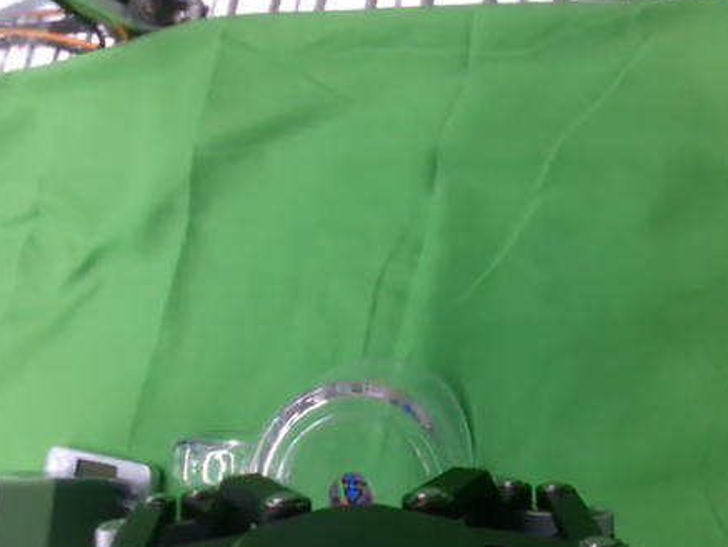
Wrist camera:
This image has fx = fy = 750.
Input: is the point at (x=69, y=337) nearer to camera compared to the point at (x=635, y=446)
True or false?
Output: false
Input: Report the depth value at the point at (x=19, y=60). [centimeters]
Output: 67.1 cm
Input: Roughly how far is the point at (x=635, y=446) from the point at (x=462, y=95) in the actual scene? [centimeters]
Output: 19.4 cm
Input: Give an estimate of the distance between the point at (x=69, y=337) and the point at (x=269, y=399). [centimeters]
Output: 19.8 cm
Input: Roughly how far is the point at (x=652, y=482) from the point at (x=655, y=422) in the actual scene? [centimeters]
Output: 2.4 cm
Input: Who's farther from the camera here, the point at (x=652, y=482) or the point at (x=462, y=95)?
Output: the point at (x=462, y=95)
